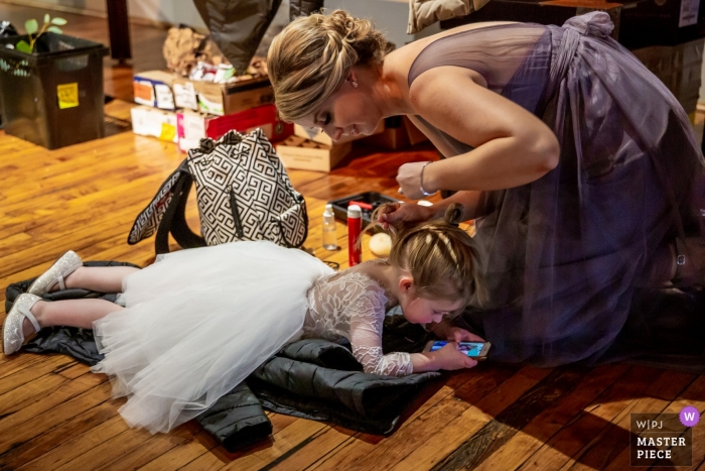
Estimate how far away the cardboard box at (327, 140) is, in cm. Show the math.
Endpoints: (293, 133), (384, 129)
Actual size ~ 39.0 cm
Apparent size = sqrt((384 - 293)**2 + (133 - 129)**2) = 91 px
Focal length ~ 800 px
Depth = focal length * actual size / apparent size = 800 * 39.0 / 91 = 342.9 cm
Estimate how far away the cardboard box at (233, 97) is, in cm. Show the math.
Endpoints: (197, 98), (273, 92)
Actual size ~ 32.9 cm
Apparent size = sqrt((273 - 197)**2 + (98 - 92)**2) = 76 px
Depth = focal length * actual size / apparent size = 800 * 32.9 / 76 = 346.3 cm
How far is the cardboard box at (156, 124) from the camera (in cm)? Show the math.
Endpoints: (131, 117), (176, 128)
Actual size ~ 21.6 cm
Apparent size = sqrt((176 - 131)**2 + (128 - 117)**2) = 46 px
Depth = focal length * actual size / apparent size = 800 * 21.6 / 46 = 375.7 cm
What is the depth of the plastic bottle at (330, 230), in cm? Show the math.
Endpoints: (326, 204), (330, 250)
Actual size ~ 15.3 cm
Apparent size = sqrt((330 - 326)**2 + (250 - 204)**2) = 46 px
Depth = focal length * actual size / apparent size = 800 * 15.3 / 46 = 266.1 cm
